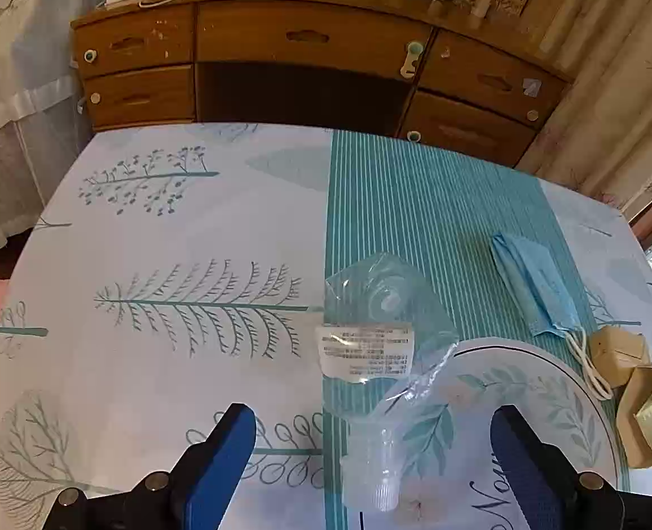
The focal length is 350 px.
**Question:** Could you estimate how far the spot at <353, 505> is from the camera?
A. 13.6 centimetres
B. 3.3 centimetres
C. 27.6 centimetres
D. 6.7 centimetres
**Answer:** A.

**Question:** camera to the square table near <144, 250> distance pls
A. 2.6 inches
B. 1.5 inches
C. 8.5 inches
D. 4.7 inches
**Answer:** C.

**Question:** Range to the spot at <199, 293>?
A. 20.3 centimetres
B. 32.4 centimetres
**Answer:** A.

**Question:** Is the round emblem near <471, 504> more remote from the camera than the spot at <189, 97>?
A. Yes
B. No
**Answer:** B.

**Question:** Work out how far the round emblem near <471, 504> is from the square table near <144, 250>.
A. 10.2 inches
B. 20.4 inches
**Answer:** A.

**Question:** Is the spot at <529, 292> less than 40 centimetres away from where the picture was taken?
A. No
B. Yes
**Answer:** B.

